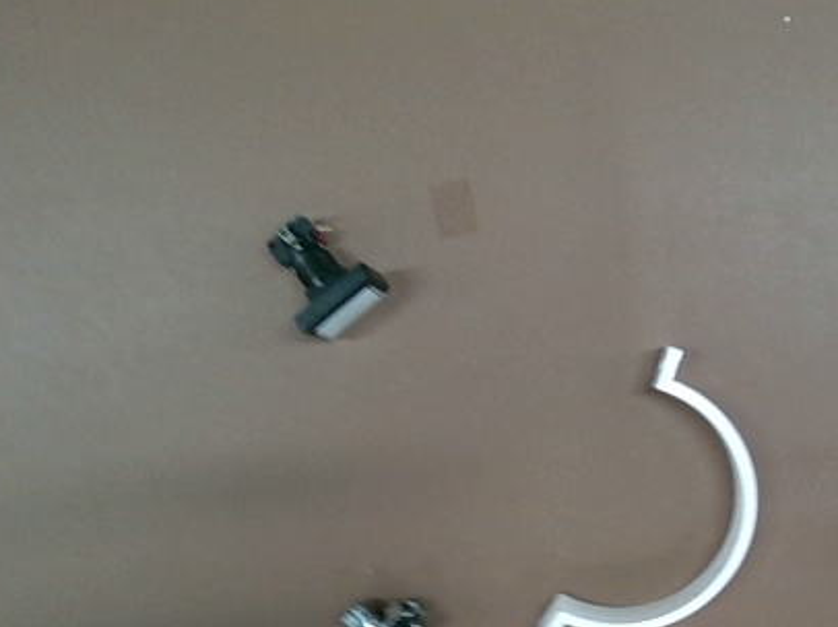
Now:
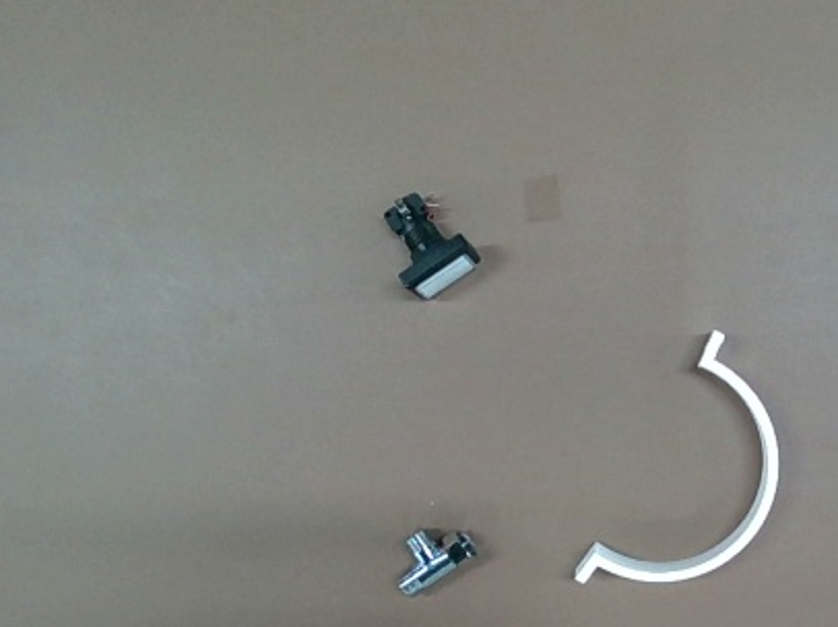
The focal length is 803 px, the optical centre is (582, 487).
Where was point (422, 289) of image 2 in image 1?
[323, 331]
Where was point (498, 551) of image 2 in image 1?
[449, 615]
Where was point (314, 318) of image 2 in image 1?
[200, 374]
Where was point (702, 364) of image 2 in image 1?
[658, 385]
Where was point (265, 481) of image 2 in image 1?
[167, 568]
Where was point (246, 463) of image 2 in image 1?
[142, 549]
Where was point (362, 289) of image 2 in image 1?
[252, 335]
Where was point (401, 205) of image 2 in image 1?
[286, 232]
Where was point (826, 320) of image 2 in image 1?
[792, 320]
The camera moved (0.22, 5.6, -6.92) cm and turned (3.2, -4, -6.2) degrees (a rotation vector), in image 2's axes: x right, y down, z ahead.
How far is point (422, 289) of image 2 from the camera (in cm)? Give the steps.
In image 1: (323, 331)
Lens distortion: small
Corrected for the turn = (323, 331) rotated by (-3.2, 4, 6.2) degrees = (401, 356)
Parallax in y = 356 - 289 = 67 px
Pixels from centre = 356 - 487 = -131 px
Depth = (focal length · move down - pixels from centre · move ahead) / parallax = (803 · 5.6 - (-131) · (-6.92)) / 67 = (4496.8 - 906.52) / 67 = 3590.28 / 67 = 53.6 cm
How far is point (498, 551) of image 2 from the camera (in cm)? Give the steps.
In image 1: (449, 615)
Lens distortion: small
Corrected for the turn = (449, 615) rotated by (-3.2, 4, 6.2) degrees = (489, 648)
Parallax in y = 648 - 551 = 97 px
Pixels from centre = 648 - 487 = 161 px
Depth = (focal length · move down - pixels from centre · move ahead) / parallax = (803 · 5.6 - 161 · (-6.92)) / 97 = (4496.8 - (-1114.12)) / 97 = 5610.92 / 97 = 57.8 cm
